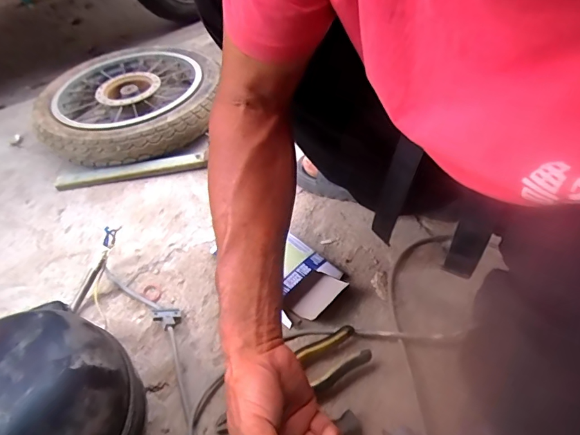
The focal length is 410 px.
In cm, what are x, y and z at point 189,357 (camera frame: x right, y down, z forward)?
(-13.1, 18.2, 52.5)

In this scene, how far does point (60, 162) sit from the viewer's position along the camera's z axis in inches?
31.94

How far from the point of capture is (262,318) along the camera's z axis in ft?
1.228

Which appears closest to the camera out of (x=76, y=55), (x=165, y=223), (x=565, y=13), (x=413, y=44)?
(x=565, y=13)

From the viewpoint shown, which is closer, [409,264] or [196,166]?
[409,264]

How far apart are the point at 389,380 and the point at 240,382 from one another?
24.0cm

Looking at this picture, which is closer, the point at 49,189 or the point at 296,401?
the point at 296,401

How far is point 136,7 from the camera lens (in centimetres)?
145.7

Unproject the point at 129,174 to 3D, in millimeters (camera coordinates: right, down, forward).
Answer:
(-300, -81, 745)

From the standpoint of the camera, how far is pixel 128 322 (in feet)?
1.826

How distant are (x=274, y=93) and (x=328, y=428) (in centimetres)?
29.4

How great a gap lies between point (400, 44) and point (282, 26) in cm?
9.1

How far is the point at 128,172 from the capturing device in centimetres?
74.3

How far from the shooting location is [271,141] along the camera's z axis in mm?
388

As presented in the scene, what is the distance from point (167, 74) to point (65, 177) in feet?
1.095

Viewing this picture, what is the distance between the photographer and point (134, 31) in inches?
55.42

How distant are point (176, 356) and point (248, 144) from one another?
301 mm

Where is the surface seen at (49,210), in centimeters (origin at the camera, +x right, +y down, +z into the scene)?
(-43.8, -1.2, 72.0)

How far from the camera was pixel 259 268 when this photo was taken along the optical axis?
381 millimetres

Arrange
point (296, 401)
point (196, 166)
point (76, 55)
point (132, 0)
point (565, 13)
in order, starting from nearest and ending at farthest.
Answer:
point (565, 13), point (296, 401), point (196, 166), point (76, 55), point (132, 0)

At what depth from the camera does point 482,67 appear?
0.237m

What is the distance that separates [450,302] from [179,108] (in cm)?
56.8

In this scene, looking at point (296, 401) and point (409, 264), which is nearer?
point (296, 401)
